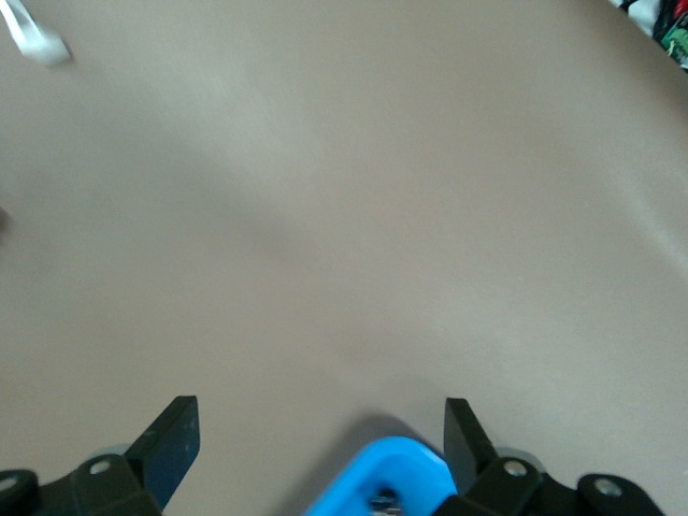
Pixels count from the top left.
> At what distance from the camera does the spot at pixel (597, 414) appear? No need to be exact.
About 0.37 m
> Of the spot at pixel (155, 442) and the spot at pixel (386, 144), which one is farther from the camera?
The spot at pixel (386, 144)
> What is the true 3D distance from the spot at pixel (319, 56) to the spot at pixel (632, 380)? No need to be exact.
About 0.40 m
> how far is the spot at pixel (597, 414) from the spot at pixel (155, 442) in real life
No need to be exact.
About 0.39 m
